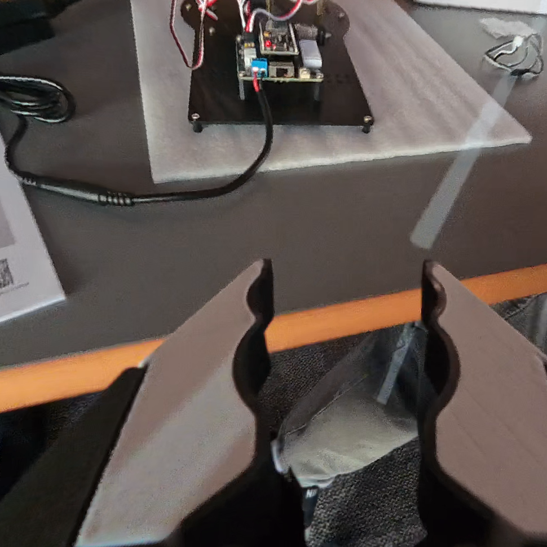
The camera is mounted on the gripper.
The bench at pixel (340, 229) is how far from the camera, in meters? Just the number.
0.272

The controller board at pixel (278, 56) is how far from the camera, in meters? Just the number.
0.345

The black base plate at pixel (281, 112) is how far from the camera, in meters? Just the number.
0.338

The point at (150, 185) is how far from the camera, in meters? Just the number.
0.302

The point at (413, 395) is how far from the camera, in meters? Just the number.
0.495

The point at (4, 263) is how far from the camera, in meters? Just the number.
0.258

